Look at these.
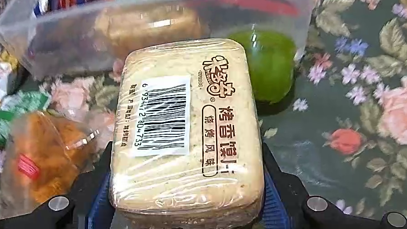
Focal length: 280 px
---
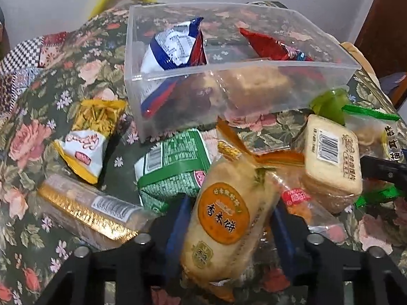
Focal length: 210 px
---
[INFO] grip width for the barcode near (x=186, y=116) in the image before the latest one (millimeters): 20
